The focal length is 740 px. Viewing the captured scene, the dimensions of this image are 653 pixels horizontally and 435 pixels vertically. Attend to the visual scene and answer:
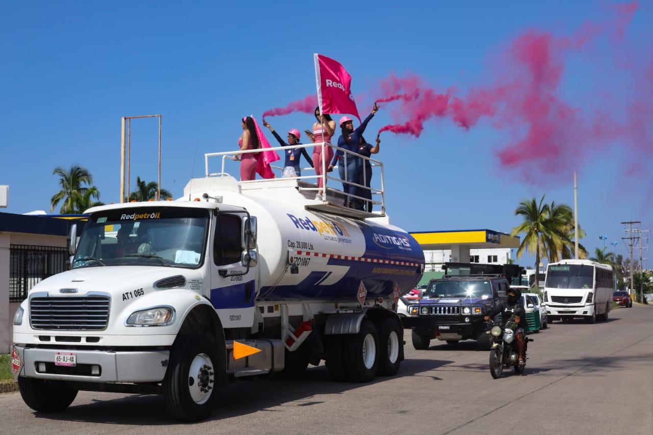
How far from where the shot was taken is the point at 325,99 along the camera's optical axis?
1430cm

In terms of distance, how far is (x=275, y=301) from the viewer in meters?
11.9

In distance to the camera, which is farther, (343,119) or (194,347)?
(343,119)

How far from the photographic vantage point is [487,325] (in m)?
19.0

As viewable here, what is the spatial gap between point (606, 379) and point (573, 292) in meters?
23.8

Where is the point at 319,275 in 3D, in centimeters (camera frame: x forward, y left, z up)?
(1270, 12, -99)

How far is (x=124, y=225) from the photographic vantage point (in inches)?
397

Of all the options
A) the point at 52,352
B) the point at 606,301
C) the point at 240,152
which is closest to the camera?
the point at 52,352

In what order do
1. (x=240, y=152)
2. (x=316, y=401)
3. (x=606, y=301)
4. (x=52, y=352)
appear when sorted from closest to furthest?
(x=52, y=352) < (x=316, y=401) < (x=240, y=152) < (x=606, y=301)

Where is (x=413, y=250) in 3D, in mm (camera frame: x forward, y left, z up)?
(16812, -1967, -738)

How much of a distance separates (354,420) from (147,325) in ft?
9.34

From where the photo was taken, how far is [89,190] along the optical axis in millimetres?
57094

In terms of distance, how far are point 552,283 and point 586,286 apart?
173 cm

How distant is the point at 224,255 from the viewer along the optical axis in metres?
10.1

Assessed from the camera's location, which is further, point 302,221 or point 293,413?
point 302,221

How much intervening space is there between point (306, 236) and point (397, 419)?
3.74m

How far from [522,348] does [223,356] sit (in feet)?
23.1

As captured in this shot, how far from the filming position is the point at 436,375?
1453 cm

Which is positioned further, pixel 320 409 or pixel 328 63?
pixel 328 63

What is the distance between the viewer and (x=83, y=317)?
8.86 metres

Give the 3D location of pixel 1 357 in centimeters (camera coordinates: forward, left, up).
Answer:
(1567, 685, -296)

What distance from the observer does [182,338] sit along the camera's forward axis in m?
9.11

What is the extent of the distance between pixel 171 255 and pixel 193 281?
1.66 feet
